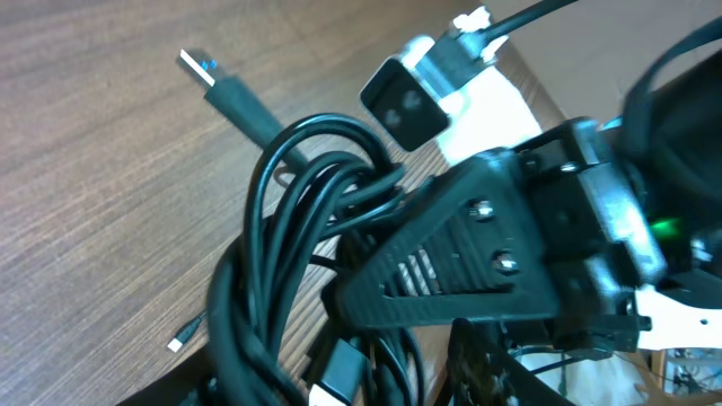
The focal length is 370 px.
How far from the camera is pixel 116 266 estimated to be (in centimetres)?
27.1

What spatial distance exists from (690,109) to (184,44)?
1.288 feet

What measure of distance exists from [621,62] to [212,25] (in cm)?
73.3

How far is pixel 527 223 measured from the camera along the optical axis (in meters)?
0.136

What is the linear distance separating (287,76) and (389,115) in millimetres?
269

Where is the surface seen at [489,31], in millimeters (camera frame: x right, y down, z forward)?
(56, -76, 159)

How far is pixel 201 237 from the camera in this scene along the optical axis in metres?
0.310

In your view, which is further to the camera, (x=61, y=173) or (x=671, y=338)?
(x=671, y=338)

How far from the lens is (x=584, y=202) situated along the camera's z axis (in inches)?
4.97

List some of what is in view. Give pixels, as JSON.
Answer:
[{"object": "USB plug", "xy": [212, 74]}]

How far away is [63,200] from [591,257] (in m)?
0.332

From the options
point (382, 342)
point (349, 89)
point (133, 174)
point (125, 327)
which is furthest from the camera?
point (349, 89)

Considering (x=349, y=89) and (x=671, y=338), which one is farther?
(x=349, y=89)

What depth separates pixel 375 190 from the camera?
12.5 centimetres

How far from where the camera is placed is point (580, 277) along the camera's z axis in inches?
4.95

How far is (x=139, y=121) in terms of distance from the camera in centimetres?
31.3

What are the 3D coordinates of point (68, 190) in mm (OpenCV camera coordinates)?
(-219, -11, 270)

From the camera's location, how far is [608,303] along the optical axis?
0.401 feet
